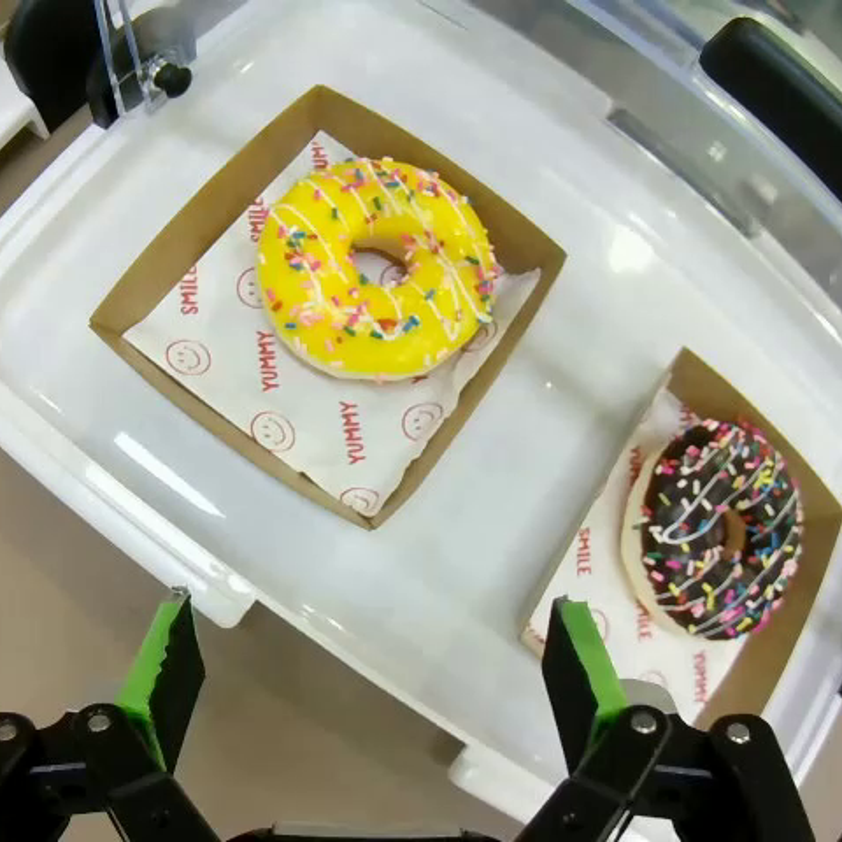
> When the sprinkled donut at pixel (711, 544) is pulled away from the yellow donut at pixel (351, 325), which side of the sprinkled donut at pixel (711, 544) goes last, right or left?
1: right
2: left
2
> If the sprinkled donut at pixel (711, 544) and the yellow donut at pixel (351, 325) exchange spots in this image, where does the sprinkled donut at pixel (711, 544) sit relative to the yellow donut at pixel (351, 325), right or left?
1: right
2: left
2
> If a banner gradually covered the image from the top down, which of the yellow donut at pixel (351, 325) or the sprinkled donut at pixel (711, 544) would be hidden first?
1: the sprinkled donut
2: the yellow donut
2
